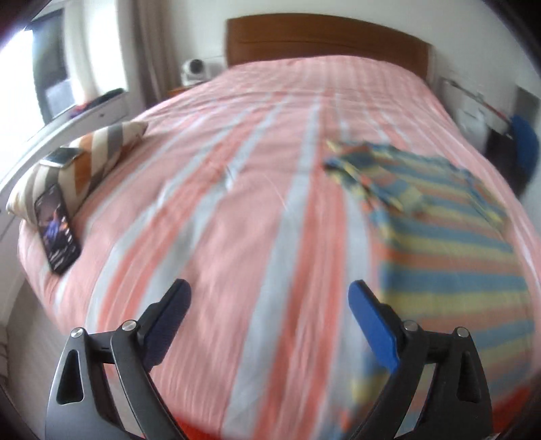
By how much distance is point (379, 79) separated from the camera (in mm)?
973

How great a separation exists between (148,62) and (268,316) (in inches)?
96.48

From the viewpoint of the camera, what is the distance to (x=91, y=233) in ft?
0.77

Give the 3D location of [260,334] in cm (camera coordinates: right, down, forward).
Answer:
(-0.6, 9.4, 16.0)

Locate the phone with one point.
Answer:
[57, 233]

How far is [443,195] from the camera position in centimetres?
27.6

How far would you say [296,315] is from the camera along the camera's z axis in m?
0.17

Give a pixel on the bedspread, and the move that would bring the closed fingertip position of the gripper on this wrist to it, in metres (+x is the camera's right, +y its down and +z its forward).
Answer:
[256,189], offset (-0.015, -0.082, 0.155)

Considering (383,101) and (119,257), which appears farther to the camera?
(383,101)

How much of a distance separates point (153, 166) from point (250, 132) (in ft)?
0.70

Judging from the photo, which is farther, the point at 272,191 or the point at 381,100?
the point at 381,100

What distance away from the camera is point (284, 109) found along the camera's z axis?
1.795 ft

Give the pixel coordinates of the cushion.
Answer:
(78,169)

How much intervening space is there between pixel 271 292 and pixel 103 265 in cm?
20.8

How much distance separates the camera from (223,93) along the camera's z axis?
742 millimetres

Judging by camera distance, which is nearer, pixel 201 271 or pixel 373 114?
pixel 201 271

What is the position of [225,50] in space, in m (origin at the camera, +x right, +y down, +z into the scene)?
(-0.389, -1.592, 1.406)

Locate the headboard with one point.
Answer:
(324, 40)

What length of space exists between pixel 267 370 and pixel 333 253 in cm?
13.2

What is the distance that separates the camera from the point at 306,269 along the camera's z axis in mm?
199

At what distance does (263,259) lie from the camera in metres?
0.21
